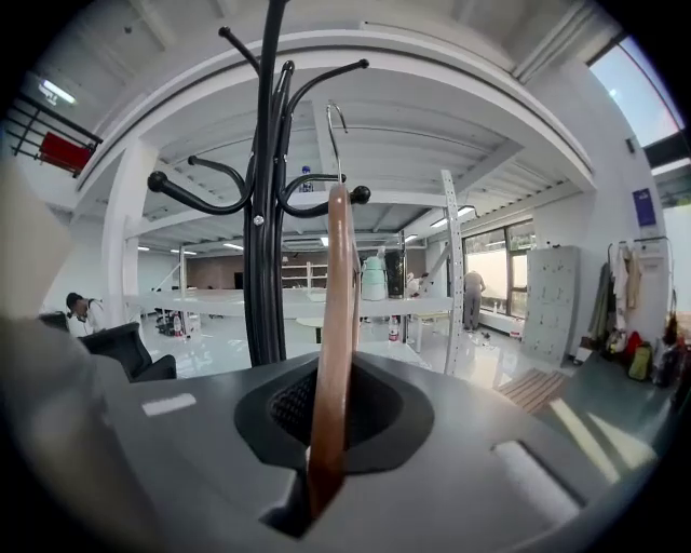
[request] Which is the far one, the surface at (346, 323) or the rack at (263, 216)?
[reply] The rack at (263, 216).
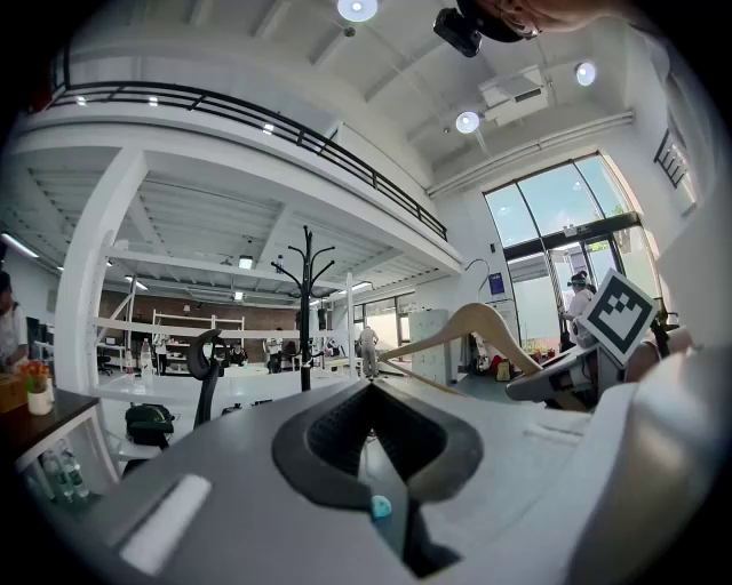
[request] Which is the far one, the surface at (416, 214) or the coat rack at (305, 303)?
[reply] The surface at (416, 214).
